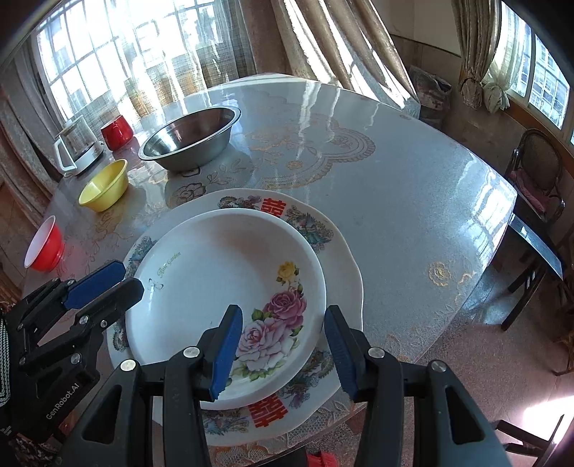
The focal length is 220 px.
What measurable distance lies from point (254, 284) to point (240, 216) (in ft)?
0.174

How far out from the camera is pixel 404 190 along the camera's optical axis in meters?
0.229

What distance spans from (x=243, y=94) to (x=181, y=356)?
0.663m

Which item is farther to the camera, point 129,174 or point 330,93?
point 330,93

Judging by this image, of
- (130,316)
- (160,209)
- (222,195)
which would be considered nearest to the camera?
(130,316)

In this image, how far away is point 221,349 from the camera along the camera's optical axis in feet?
0.256

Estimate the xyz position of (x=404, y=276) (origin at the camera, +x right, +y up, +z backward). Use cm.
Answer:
(10.8, -2.3, -17.2)

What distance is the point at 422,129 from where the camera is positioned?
12.79 inches

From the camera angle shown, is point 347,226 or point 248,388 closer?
point 248,388

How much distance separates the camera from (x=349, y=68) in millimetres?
747

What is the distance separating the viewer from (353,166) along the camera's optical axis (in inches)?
10.25

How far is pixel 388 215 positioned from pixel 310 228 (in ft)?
0.342

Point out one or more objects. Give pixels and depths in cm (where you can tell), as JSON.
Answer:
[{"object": "round table", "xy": [394, 187], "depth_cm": 23.4}, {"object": "steel bowl", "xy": [189, 136], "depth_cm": 32.3}, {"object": "yellow bowl", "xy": [104, 185]}, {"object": "glass kettle", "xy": [77, 145]}, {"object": "larger patterned plate", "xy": [323, 230], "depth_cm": 15.9}, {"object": "red bowl", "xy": [45, 244]}]

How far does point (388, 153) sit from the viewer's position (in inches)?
10.80

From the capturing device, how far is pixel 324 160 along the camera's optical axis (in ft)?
0.896

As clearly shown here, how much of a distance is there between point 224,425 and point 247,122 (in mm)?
452

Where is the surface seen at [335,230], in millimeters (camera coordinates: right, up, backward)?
(39, 14, -155)

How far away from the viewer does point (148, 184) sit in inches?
11.90
